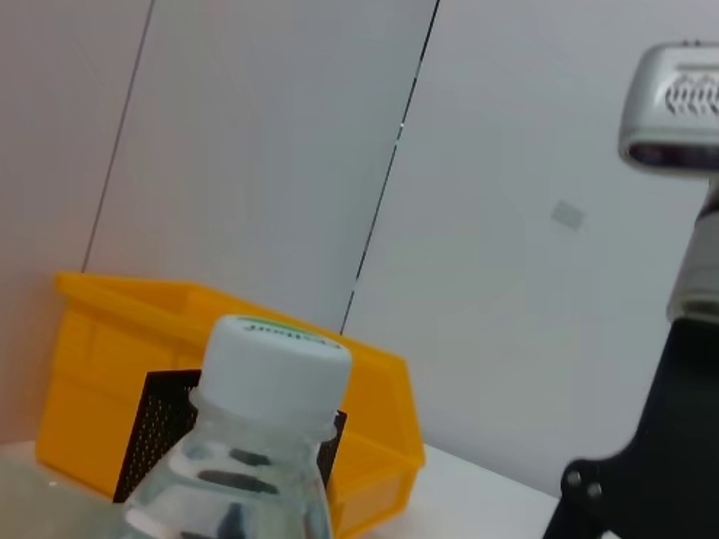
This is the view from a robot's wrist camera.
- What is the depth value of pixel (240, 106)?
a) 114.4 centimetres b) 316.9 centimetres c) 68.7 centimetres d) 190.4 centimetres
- c
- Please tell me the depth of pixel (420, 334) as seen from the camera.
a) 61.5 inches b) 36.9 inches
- b
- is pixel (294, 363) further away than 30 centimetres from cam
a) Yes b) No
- b
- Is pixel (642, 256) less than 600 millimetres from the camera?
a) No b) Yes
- a
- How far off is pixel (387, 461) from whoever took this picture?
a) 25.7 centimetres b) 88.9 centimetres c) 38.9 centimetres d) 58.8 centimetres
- d
